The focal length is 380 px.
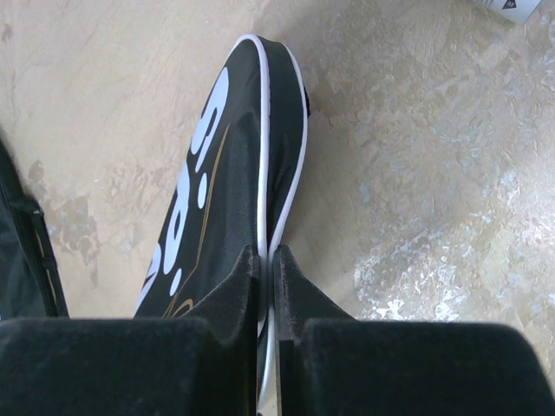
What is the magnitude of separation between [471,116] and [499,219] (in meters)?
0.074

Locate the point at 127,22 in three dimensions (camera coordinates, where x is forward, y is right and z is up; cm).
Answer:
(35.6, -14.3, 17.7)

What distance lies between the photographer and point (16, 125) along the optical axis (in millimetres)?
463

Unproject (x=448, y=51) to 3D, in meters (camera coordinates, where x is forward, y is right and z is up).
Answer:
(0.252, 0.114, 0.104)

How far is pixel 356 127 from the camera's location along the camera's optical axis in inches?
11.35

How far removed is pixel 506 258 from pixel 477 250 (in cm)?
1.9

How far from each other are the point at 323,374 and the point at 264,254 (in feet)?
0.321

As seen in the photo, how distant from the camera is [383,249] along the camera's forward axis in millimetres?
301

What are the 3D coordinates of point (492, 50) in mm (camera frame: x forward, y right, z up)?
(242, 137, 101)

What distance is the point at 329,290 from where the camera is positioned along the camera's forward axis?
1.081 feet

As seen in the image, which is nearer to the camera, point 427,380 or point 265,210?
point 427,380

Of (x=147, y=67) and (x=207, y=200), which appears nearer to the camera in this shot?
(x=207, y=200)

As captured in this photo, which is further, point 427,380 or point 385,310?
point 385,310

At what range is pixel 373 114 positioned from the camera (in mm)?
281

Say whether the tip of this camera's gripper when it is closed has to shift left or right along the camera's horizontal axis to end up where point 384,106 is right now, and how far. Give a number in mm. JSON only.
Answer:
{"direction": "right", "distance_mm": 82}

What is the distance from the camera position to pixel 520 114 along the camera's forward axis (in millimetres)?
243

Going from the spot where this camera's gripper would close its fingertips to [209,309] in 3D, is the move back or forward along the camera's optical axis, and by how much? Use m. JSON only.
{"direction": "back", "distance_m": 0.066}

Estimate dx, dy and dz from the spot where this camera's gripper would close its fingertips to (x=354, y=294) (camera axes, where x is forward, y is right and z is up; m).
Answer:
(0.171, 0.069, -0.056)

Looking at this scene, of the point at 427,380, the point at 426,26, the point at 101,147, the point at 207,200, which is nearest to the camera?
the point at 427,380

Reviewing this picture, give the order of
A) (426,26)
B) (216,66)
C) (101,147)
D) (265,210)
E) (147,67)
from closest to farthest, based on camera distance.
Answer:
(265,210)
(426,26)
(216,66)
(147,67)
(101,147)

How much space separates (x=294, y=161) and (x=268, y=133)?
0.047ft

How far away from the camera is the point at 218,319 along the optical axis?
0.078 m

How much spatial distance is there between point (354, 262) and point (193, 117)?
0.194 meters

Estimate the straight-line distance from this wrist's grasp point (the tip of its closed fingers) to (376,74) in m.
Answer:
0.185

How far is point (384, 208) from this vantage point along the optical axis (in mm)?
293

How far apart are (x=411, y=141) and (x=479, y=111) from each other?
4.7 centimetres

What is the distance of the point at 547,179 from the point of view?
0.245m
